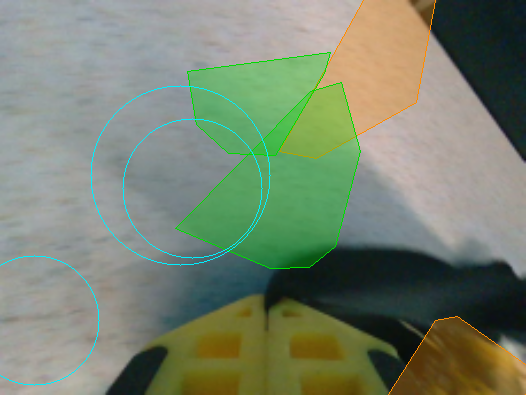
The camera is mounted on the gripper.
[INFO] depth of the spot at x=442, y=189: 32.5cm
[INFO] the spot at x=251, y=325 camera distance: 7.3cm
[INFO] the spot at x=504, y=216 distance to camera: 39.9cm
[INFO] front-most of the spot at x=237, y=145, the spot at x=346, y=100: the spot at x=237, y=145
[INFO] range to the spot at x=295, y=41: 23.9cm
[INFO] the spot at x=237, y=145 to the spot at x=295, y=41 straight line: 10.3cm
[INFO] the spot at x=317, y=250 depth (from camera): 22.2cm
